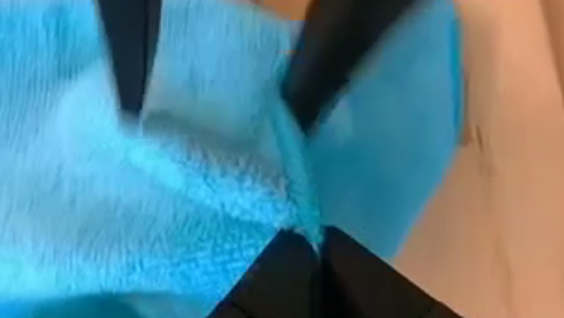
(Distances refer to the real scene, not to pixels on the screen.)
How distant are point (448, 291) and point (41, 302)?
6.24 inches

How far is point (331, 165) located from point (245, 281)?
156 mm

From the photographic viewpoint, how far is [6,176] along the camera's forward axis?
0.731 ft

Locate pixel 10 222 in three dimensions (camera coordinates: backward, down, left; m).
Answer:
(-0.216, 0.023, 0.100)

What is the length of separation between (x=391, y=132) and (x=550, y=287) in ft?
0.309

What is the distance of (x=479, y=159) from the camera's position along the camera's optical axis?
25.7 centimetres

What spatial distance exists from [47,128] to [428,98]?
6.01 inches

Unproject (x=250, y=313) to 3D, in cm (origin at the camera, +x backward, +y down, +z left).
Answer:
(-7.1, 1.8, 0.4)

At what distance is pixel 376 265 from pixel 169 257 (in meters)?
0.129

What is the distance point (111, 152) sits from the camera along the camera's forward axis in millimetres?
220

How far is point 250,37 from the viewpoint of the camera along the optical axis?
9.47 inches

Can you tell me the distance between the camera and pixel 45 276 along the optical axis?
8.23 inches

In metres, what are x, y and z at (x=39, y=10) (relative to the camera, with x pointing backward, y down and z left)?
(-0.235, -0.059, 0.097)

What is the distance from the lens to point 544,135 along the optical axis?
26.2 centimetres

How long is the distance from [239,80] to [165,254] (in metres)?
0.074

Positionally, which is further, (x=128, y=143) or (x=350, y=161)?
(x=350, y=161)

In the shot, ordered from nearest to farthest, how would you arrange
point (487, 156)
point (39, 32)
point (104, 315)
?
point (104, 315)
point (39, 32)
point (487, 156)

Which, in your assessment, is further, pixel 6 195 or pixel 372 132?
pixel 372 132

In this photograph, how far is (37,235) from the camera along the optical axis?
213mm

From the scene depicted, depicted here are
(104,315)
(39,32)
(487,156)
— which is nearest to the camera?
(104,315)

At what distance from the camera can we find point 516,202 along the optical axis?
25.6 cm

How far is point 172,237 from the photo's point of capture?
206mm

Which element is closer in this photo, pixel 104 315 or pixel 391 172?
pixel 104 315
